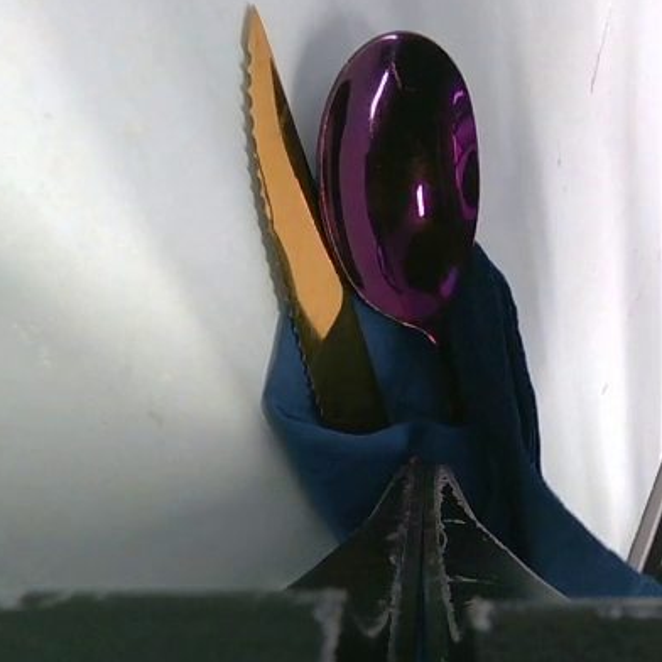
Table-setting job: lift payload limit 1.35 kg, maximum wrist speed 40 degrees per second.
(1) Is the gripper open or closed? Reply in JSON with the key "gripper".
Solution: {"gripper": "closed"}
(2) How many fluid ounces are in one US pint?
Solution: One US pint contains 16 US fluid ounces.
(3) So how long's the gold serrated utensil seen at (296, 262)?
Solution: about 0.068 metres
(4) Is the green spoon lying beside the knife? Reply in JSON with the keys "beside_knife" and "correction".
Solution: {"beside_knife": true, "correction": "The spoon is purple, not green."}
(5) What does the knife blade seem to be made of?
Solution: Shiny metal
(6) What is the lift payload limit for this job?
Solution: 1.35 kg
